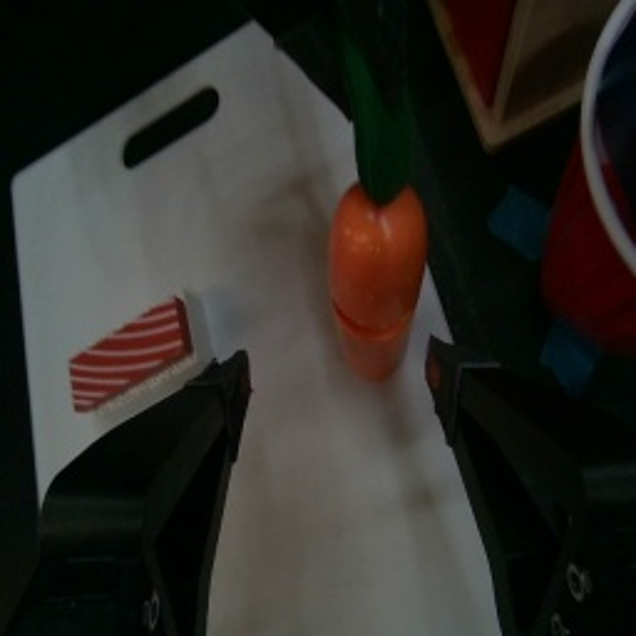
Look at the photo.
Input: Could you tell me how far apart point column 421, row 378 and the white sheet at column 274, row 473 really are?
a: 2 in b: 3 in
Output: b
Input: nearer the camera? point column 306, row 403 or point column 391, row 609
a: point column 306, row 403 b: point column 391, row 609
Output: b
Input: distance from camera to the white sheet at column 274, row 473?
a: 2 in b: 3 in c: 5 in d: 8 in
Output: d
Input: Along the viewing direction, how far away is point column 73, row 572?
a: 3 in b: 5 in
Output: a
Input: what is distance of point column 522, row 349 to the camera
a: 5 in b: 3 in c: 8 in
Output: c
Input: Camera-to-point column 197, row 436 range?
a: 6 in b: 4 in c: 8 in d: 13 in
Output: b
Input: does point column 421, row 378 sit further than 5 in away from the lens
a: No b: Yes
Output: b
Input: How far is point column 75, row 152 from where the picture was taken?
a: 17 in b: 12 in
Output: b
